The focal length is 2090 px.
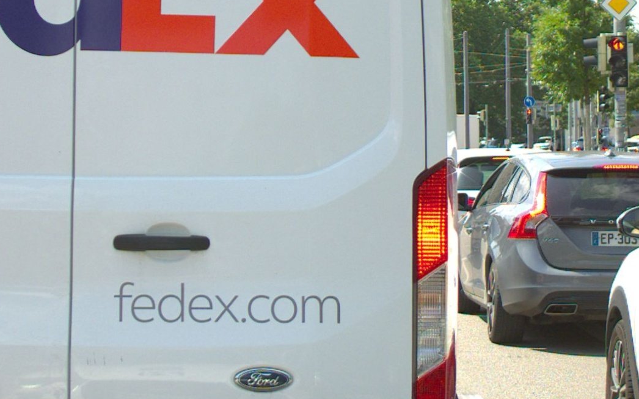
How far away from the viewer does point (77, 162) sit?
5.16 m

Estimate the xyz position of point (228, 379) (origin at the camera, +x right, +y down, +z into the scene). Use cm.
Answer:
(-22, 44, 510)

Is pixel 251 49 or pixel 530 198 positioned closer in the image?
pixel 251 49

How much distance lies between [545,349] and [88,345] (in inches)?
424

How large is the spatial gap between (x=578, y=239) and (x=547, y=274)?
340 mm

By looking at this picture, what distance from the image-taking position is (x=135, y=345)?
16.9 feet

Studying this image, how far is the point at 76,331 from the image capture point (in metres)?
5.11

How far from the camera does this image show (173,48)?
5.18 m

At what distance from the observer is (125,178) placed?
516cm

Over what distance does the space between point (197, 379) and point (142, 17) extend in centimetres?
90

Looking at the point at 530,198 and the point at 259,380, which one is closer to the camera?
the point at 259,380

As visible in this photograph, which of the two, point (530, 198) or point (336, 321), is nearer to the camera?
point (336, 321)

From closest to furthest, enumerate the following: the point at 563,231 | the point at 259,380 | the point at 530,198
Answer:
the point at 259,380, the point at 563,231, the point at 530,198

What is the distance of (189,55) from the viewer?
5179 mm

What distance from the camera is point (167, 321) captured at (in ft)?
16.9

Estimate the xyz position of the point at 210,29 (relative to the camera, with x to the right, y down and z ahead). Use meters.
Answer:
(-0.27, -0.42, 5.23)

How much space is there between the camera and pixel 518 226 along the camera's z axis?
1551 cm

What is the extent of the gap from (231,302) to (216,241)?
16 centimetres

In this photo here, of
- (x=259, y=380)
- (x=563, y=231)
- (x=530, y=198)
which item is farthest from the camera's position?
(x=530, y=198)

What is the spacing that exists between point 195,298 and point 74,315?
301mm

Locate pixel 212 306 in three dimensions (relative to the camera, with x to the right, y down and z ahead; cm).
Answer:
(-27, 26, 518)

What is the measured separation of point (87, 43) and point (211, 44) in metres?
0.31

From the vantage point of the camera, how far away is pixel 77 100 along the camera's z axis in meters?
5.17
